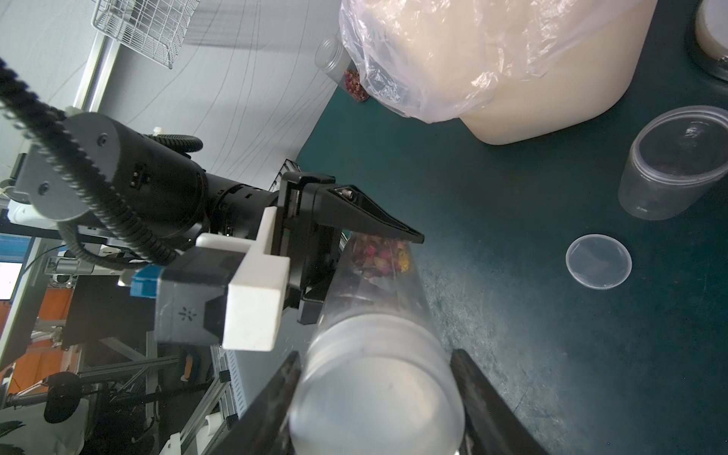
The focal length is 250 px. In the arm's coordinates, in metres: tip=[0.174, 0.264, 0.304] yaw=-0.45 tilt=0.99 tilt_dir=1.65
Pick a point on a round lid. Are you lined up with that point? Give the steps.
Round lid: pixel (374, 410)
Going straight down, the gripper lands at: (374, 366)
Error right in the picture ≈ 0.014 m
Error up in the picture ≈ -0.006 m
Picture right, in the arm's axes = (cos(yaw), sin(yaw)) = (cos(-0.45), sin(-0.45)) = (0.900, -0.435)
Picture up, in the arm's axes = (-sin(yaw), cos(yaw)) = (0.435, 0.900)
Move = error right * picture right + error up * picture up = 0.014 * (0.900, -0.435) + (-0.006) * (0.435, 0.900) = (0.010, -0.011) m
New position = tip + move = (0.174, 0.264) + (0.010, -0.011) = (0.184, 0.253) m
Length of the move = sqrt(0.010^2 + (-0.011)^2) = 0.015 m
Lined up (within 0.02 m)? 0.015 < 0.02, so yes
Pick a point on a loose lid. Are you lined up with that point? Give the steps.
Loose lid: pixel (599, 260)
Going straight down, the gripper lands at: (374, 366)
Error right in the picture ≈ 0.092 m
Error up in the picture ≈ 0.074 m
Picture right, in the arm's axes = (cos(yaw), sin(yaw)) = (cos(-0.45), sin(-0.45)) = (0.900, -0.435)
Picture up, in the arm's axes = (-sin(yaw), cos(yaw)) = (0.435, 0.900)
Move = error right * picture right + error up * picture up = 0.092 * (0.900, -0.435) + 0.074 * (0.435, 0.900) = (0.115, 0.027) m
New position = tip + move = (0.174, 0.264) + (0.115, 0.027) = (0.289, 0.291) m
Length of the move = sqrt(0.115^2 + 0.027^2) = 0.118 m
Lined up (within 0.02 m)? 0.118 >= 0.02, so no
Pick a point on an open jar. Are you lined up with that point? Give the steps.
Open jar: pixel (675, 166)
Going straight down, the gripper lands at: (374, 366)
Error right in the picture ≈ 0.144 m
Error up in the picture ≈ 0.121 m
Picture right, in the arm's axes = (cos(yaw), sin(yaw)) = (cos(-0.45), sin(-0.45)) = (0.900, -0.435)
Picture up, in the arm's axes = (-sin(yaw), cos(yaw)) = (0.435, 0.900)
Move = error right * picture right + error up * picture up = 0.144 * (0.900, -0.435) + 0.121 * (0.435, 0.900) = (0.182, 0.046) m
New position = tip + move = (0.174, 0.264) + (0.182, 0.046) = (0.356, 0.310) m
Length of the move = sqrt(0.182^2 + 0.046^2) = 0.188 m
Lined up (within 0.02 m)? 0.188 >= 0.02, so no
